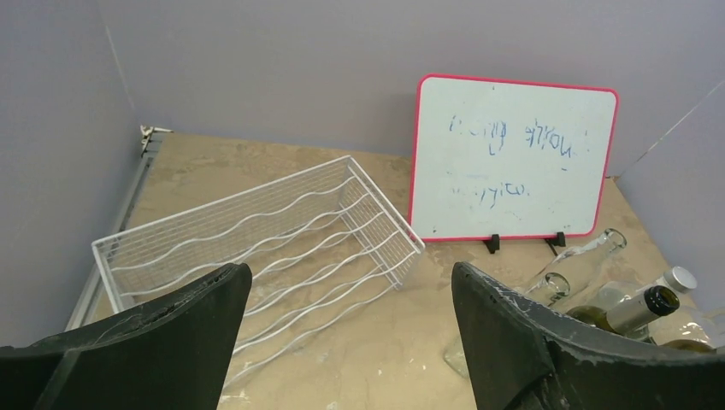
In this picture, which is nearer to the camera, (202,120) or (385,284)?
(385,284)

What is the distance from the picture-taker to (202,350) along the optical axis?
106mm

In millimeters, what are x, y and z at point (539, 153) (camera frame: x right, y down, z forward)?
(329, -106, 703)

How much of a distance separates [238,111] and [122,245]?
0.33 meters

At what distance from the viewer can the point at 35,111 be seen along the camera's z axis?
448 millimetres

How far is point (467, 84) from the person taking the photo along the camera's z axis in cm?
64.1

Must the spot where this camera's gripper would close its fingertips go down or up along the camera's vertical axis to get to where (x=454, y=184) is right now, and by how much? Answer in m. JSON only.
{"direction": "up", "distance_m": 0.070}

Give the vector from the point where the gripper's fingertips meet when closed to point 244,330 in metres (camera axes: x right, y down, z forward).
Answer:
(-0.175, 0.155, 0.395)

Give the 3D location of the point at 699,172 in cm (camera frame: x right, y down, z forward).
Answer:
(73.5, -8.1, 80.5)

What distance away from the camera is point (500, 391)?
0.10 meters

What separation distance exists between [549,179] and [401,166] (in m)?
0.31

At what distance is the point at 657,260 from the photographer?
2.694 feet

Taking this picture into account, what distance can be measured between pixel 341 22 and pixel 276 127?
0.26 metres

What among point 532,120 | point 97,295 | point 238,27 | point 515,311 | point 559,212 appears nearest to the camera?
point 515,311

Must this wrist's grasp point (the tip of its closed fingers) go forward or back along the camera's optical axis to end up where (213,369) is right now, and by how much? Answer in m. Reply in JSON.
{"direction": "back", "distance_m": 0.035}

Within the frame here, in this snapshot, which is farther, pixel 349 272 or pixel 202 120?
pixel 202 120

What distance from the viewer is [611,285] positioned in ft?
1.85

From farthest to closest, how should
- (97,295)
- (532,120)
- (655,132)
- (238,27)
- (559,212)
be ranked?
1. (655,132)
2. (559,212)
3. (532,120)
4. (238,27)
5. (97,295)

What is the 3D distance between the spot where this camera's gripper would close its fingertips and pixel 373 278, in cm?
50.4

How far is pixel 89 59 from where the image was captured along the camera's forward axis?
1.819 feet

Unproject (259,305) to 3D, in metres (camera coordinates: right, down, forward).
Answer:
(-0.169, 0.150, 0.570)

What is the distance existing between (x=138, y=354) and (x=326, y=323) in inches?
20.58

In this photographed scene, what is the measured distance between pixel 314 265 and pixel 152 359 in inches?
21.97

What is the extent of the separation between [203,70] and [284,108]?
15.9cm

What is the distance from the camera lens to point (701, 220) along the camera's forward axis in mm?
793

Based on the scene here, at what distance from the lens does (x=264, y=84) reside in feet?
2.29

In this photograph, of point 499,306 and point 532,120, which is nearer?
point 499,306
